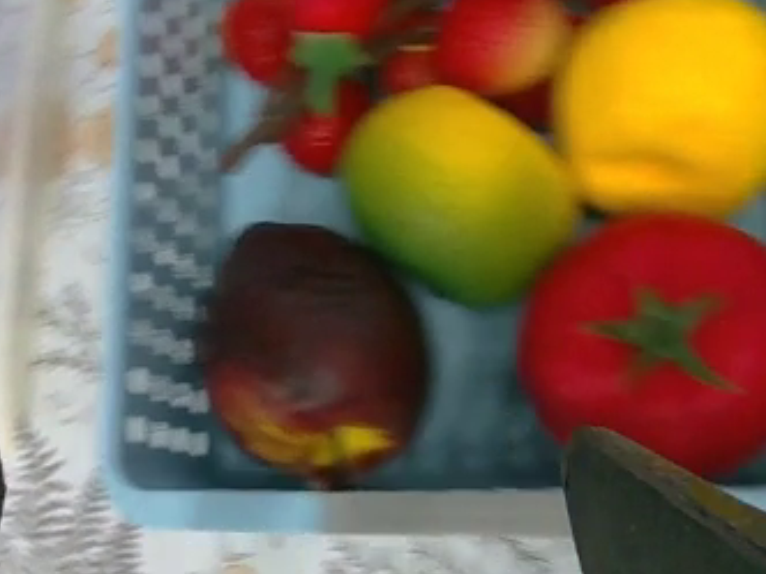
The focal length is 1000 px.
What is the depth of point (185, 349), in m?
0.34
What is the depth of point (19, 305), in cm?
40.3
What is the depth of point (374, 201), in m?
0.30
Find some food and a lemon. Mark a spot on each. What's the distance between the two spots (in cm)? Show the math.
Food: at (457, 183), depth ≈ 28.7 cm
Lemon: at (681, 84), depth ≈ 27.5 cm
Difference in the image plane ≈ 6.5 cm
Depth difference = 28.7 − 27.5 = 1.2 cm
Distance = √(difference in the image plane² + depth difference²) = √(6.5² + 1.2²) = 6.6 cm
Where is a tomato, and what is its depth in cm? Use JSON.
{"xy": [667, 353], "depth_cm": 27.0}
